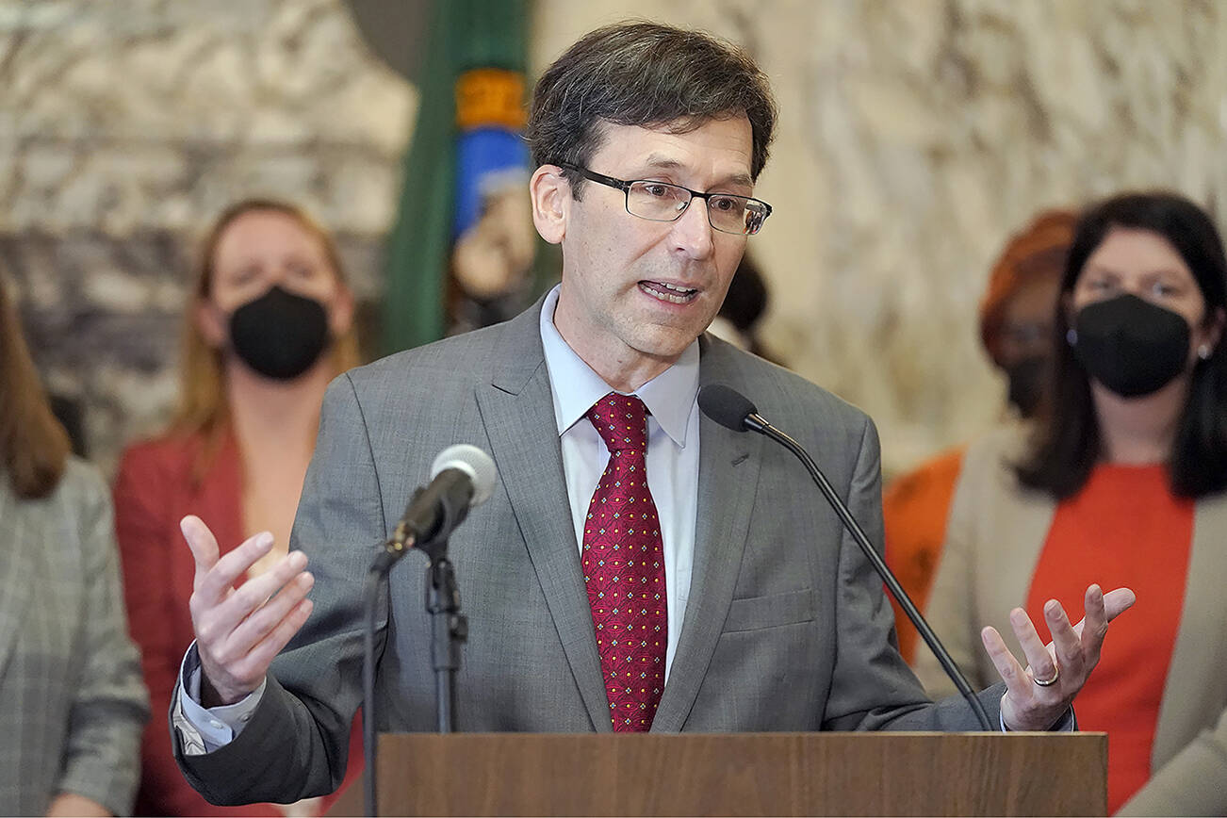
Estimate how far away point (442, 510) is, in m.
2.990
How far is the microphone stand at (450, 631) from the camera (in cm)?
303.1
